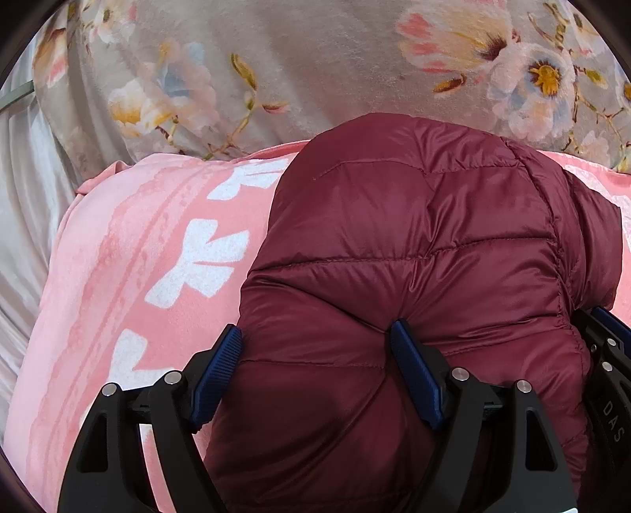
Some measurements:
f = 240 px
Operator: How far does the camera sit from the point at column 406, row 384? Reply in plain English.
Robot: It's 8.8 centimetres away.
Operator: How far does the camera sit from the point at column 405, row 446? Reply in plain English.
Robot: It's 6.7 centimetres away.
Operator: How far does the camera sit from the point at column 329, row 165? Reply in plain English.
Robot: It's 13.4 centimetres away.
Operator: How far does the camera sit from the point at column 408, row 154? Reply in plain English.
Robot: It's 12.6 centimetres away.
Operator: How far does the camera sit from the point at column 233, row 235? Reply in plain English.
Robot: It's 23.8 centimetres away.
